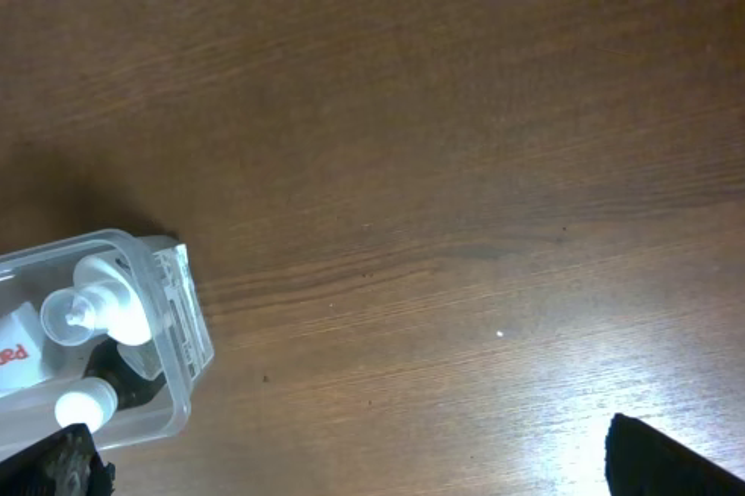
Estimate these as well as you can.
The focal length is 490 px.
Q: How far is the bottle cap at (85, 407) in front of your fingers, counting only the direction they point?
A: 15.6 cm
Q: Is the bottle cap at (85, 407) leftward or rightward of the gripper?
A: left
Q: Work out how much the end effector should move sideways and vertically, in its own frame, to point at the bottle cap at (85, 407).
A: 14.6 cm left; 12.1 cm down
